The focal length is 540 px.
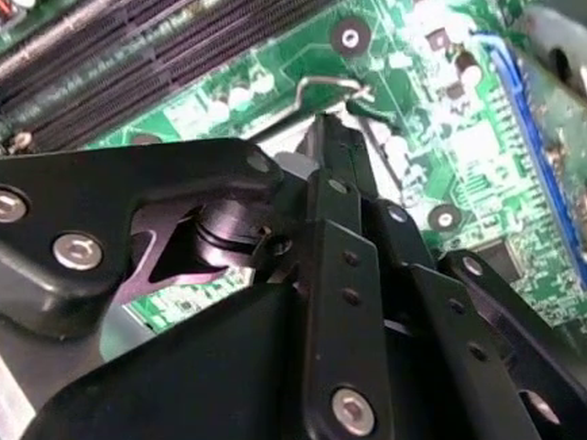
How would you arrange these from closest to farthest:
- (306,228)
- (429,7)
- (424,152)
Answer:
1. (306,228)
2. (429,7)
3. (424,152)

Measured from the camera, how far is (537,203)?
189 millimetres

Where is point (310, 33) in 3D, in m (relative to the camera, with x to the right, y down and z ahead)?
(0.005, -0.055, 0.155)

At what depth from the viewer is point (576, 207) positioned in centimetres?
15.8

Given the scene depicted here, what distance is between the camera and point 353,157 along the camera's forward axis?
143 millimetres

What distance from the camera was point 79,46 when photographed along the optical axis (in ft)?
0.49

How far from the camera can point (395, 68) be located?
16.1 cm

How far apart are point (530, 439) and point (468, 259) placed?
55mm

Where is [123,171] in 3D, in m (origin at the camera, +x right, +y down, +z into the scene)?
(-0.029, -0.008, 0.091)

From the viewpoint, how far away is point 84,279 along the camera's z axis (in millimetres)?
69

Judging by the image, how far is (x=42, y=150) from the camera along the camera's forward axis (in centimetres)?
17.1

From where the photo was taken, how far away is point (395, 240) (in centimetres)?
11.6

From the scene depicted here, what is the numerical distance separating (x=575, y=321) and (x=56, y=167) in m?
0.21

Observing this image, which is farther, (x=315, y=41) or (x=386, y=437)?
(x=315, y=41)

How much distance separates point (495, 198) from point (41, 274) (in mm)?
159

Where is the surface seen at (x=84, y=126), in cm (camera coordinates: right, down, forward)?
(-6.6, -2.9, 16.6)

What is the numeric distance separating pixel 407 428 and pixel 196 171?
0.06 metres

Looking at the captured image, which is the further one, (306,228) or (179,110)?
(179,110)

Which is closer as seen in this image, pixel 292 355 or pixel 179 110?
pixel 292 355

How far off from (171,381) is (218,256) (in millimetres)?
49

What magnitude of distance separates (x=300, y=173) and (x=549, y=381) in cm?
6.8

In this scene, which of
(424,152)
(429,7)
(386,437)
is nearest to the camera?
(386,437)

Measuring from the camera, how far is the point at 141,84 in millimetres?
158
